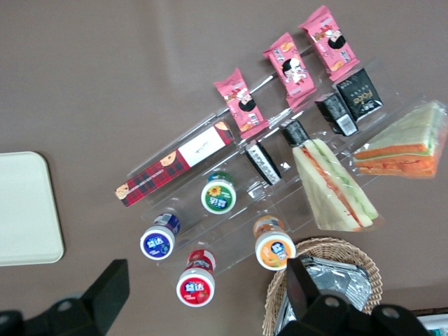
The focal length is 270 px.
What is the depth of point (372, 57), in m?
0.54
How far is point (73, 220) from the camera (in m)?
0.62
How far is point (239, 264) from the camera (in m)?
0.64
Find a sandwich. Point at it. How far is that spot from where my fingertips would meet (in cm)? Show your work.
Where the fingertips would meet: pixel (210, 261), depth ≈ 15.5 cm
Sandwich: pixel (341, 206), depth ≈ 35.4 cm
Forward = object depth − fingertip depth = 35.4 − 15.5 = 19.9 cm
Right of the fingertips ≈ 16.0 cm
Down from the fingertips ≈ -0.3 cm
Total distance = √(forward² + right² + down²) = √(19.9² + 16.0² + (-0.3)²) = 25.5 cm
